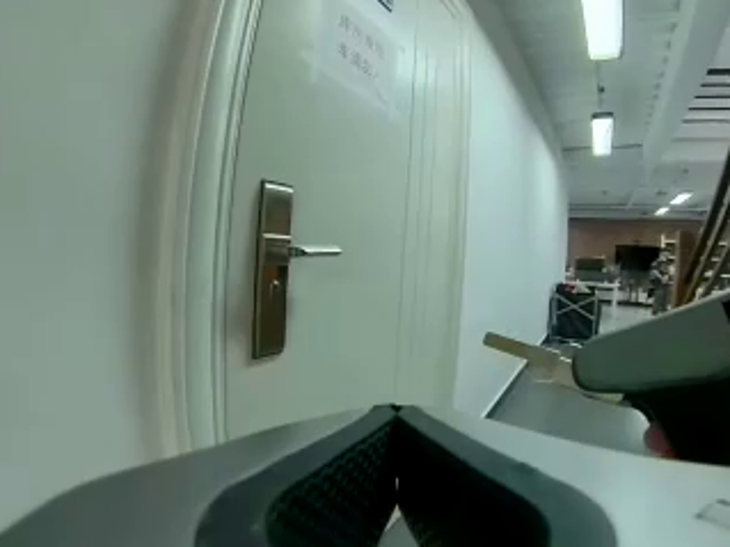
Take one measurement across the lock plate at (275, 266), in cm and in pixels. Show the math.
Actual size ~ 32.6 cm
Edge pixels: (270, 356), (275, 182)
Apparent size = sqrt((275 - 270)**2 + (356 - 182)**2) = 174 px
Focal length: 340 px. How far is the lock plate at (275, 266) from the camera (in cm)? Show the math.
Depth = focal length * actual size / apparent size = 340 * 32.6 / 174 = 63.7 cm
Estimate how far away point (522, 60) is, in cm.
227.5
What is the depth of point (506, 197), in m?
1.898
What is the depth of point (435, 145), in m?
1.140
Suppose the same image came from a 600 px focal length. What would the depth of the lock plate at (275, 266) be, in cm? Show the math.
Depth = focal length * actual size / apparent size = 600 * 32.6 / 174 = 112.4 cm
